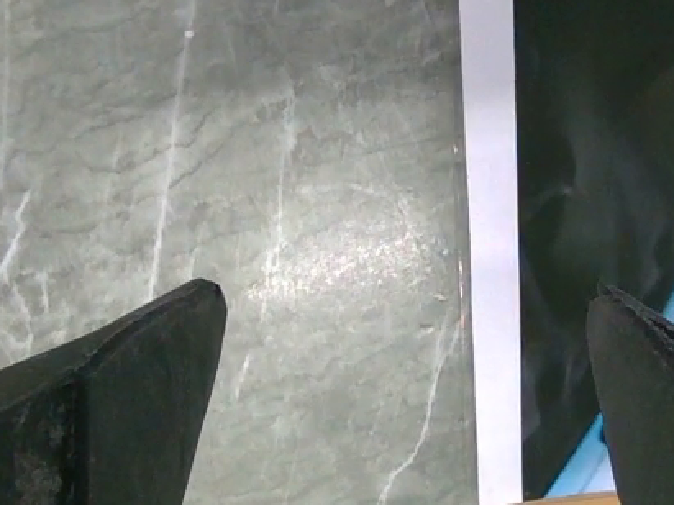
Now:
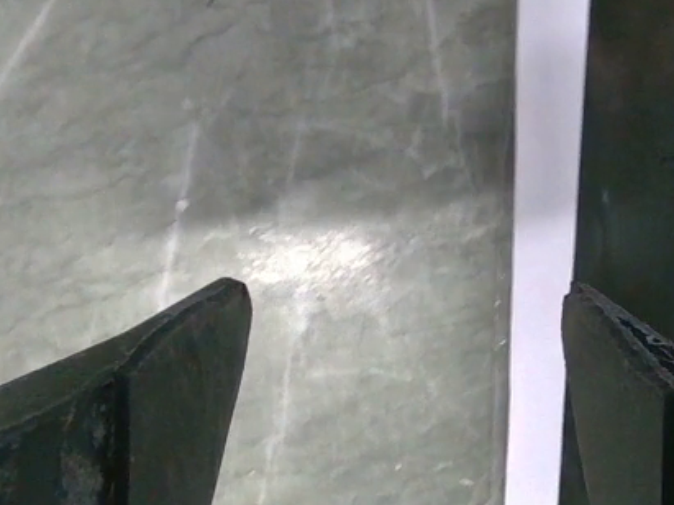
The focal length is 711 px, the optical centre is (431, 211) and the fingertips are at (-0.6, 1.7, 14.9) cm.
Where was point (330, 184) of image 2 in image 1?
[309, 14]
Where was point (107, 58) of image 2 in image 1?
out of view
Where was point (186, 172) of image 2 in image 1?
[191, 6]
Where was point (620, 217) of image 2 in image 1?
[552, 32]
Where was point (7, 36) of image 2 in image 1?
out of view
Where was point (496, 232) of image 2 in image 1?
[448, 56]
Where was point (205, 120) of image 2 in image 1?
out of view
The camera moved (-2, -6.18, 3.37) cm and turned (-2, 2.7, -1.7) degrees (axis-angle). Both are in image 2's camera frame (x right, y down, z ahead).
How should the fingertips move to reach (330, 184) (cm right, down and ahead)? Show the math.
Match in image 1: (309, 14)
Lens distortion: small
Corrected for the turn = (309, 14) rotated by (2, -2.7, 1.7) degrees = (279, -19)
Shift in y = -19 - 184 = -203 px
Pixels from centre = -19 - 211 = -230 px
Depth = (focal length × move down - pixels from centre × move ahead) / shift = (711 × (-6.18) - (-230) × 3.37) / (-203) = (-4393.98 - (-775.1)) / (-203) = -3618.88 / (-203) = 17.8 cm
Right of the camera = (x - centre x) × depth / focal length = (330 - 431) × 17.8 / 711 = -2.5 cm
Down from the camera = (y - centre y) × depth / focal length = (184 - 211) × 17.8 / 711 = -0.7 cm
Offset = (right, down, depth) - fingertips = (-2.5, -0.7, 17.8) - (-0.6, 1.7, 14.9) = (-1.9, -2.4, 2.9) cm
Between the fingers? no
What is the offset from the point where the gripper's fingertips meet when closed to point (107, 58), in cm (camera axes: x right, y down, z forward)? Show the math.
Match in image 1: out of view, so can't triangulate
Depth by eye ≈ 16.0 cm
Right of the camera = (x - centre x) × depth / focal length = (107 - 431) × 16.0 / 711 = -7.3 cm
Down from the camera = (y - centre y) × depth / focal length = (58 - 211) × 16.0 / 711 = -3.4 cm
Offset = (right, down, depth) - fingertips = (-7.3, -3.4, 16.0) - (-0.6, 1.7, 14.9) = (-6.7, -5.1, 1.1) cm
Between the fingers? no
